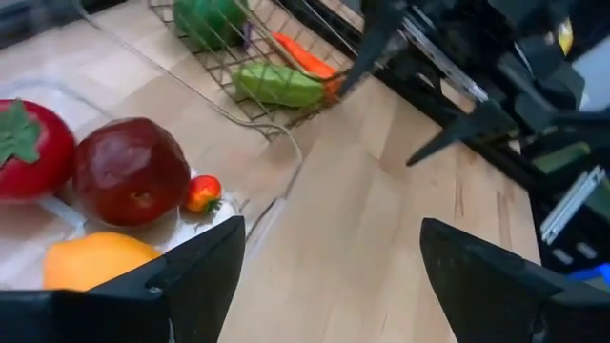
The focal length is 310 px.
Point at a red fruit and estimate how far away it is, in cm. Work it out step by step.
Position in the image: (23, 151)
Opposite edges: (38, 104), (38, 197)
Span in the image = 197 − 104 = 93 px
Real span ≈ 6.0 cm
Distance = focal length × real span ÷ span in the image = 310 × 6.0 ÷ 93 = 20.0 cm
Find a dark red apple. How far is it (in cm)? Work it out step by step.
Position in the image: (129, 171)
Opposite edges: (107, 125), (151, 222)
Span in the image = √((151 − 107)² + (222 − 125)²) = 107 px
Real span ≈ 7.3 cm
Distance = focal length × real span ÷ span in the image = 310 × 7.3 ÷ 107 = 21.1 cm
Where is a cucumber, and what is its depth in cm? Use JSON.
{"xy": [276, 86], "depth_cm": 36.0}
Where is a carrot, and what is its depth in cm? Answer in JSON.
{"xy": [304, 55], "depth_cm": 43.1}
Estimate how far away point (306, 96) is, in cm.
38.4
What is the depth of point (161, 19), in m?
0.379
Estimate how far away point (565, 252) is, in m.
0.659
